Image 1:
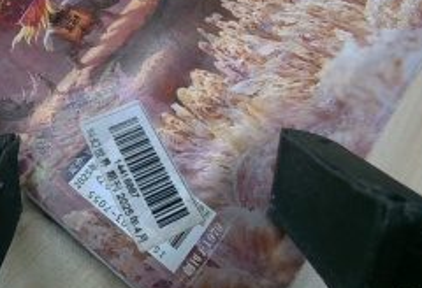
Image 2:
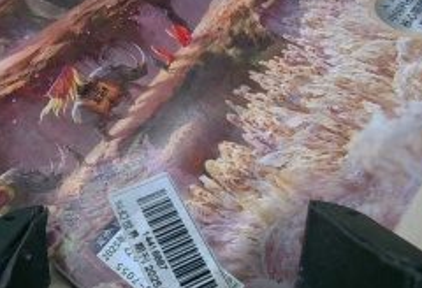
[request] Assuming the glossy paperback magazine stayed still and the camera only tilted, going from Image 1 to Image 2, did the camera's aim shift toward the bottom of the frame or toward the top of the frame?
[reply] Toward the top of the frame
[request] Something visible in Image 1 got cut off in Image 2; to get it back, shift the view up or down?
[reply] Down
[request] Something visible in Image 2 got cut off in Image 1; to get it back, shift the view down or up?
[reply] Up
